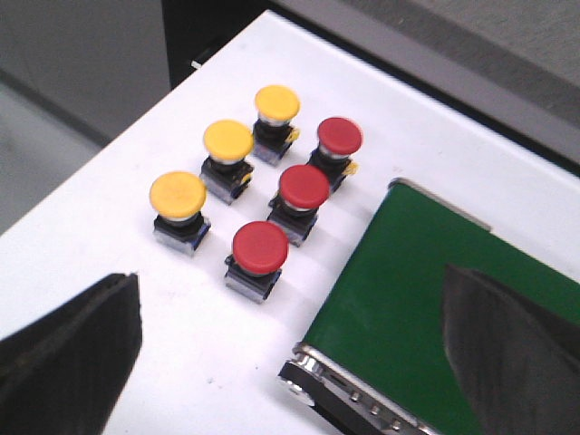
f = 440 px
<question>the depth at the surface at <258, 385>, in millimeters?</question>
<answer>Maybe 321 millimeters.</answer>
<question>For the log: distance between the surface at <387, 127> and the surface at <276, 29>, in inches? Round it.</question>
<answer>Around 7 inches.</answer>
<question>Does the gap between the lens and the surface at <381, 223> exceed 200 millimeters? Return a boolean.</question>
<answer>true</answer>
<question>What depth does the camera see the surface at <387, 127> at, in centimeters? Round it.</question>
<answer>Roughly 47 centimeters.</answer>
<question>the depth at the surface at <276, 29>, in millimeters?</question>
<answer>Depth: 515 millimeters.</answer>
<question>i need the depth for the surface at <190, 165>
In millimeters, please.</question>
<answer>406 millimeters.</answer>
